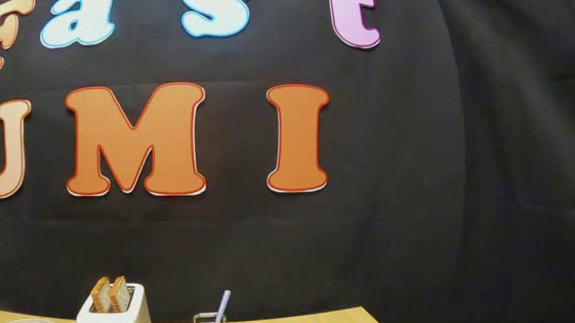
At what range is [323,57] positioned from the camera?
855 mm

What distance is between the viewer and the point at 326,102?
839mm

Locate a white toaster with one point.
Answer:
[121, 320]

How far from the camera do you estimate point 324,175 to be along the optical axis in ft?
2.694

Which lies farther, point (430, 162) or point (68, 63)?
point (430, 162)

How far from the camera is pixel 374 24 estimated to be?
0.916 metres

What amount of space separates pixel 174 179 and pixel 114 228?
0.206 meters

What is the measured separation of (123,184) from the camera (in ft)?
2.374

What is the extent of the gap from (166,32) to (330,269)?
815 mm

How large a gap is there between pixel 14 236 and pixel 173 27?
78.3cm

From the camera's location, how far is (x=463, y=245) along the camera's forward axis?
89.9 cm

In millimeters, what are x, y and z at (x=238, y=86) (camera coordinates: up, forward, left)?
(211, 797, 114)

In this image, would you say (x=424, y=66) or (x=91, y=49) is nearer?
(x=91, y=49)

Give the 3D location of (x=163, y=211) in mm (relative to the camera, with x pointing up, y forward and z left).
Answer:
(-133, 740, 288)

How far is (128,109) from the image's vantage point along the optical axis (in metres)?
0.741

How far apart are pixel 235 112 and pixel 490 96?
0.760m

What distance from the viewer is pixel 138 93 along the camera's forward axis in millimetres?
749
